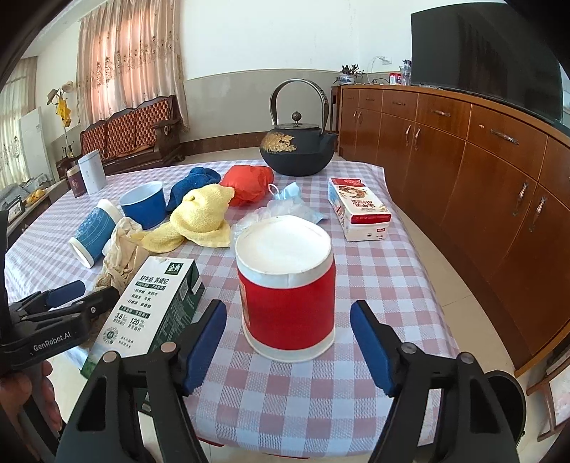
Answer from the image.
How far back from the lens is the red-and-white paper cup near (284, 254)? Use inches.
about 4.2 in
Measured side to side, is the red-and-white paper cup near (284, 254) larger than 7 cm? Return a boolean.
false
